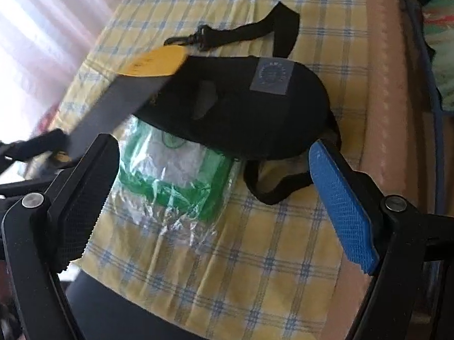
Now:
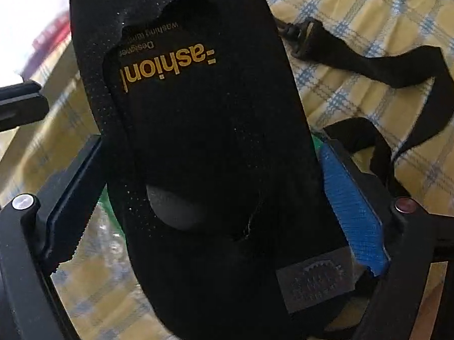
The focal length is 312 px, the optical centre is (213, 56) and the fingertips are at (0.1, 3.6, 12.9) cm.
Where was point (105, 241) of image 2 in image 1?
[129, 208]
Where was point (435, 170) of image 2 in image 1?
[316, 65]
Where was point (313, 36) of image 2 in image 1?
[205, 34]
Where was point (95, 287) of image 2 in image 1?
[133, 246]
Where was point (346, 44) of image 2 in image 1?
[228, 30]
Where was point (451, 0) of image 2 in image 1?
out of view
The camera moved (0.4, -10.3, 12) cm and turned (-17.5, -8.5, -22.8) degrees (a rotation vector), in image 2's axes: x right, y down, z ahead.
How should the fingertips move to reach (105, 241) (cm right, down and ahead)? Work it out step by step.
Same point in image 1: (129, 208)
Lens distortion: too large to triangulate
Estimated depth ≈ 17.8 cm
Right of the camera ≈ -7.5 cm
Down from the camera ≈ 12.8 cm
From the fingertips = (right, down, depth) − fingertips = (-7.5, 12.8, 17.8) − (0.1, 3.6, 12.9) = (-7.6, 9.2, 4.9) cm
Between the fingers? no
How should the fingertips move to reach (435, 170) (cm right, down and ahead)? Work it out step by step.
Same point in image 1: (316, 65)
Lens distortion: too large to triangulate
Estimated depth ≈ 15.4 cm
Right of the camera ≈ 14.4 cm
Down from the camera ≈ 7.4 cm
From the fingertips = (right, down, depth) − fingertips = (14.4, 7.4, 15.4) − (0.1, 3.6, 12.9) = (14.3, 3.8, 2.5) cm
Between the fingers? no
